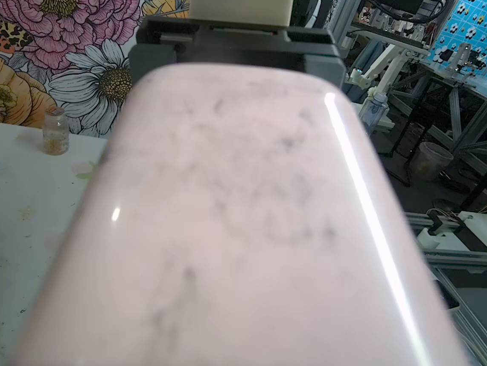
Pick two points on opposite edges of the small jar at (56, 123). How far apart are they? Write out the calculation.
Physical size ≈ 10.4 cm
Edges: (56, 106), (56, 154)
Size in pixels = 154 − 106 = 48 px
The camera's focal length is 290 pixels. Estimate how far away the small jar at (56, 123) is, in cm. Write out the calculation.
Distance = focal length × physical size / size in pixels = 290 × 10.4 / 48 = 62.8 cm
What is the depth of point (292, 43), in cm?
13.5
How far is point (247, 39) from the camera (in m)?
0.14
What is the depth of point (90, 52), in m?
0.70
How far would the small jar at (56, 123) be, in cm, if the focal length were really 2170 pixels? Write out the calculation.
Distance = focal length × physical size / size in pixels = 2170 × 10.4 / 48 = 470.2 cm
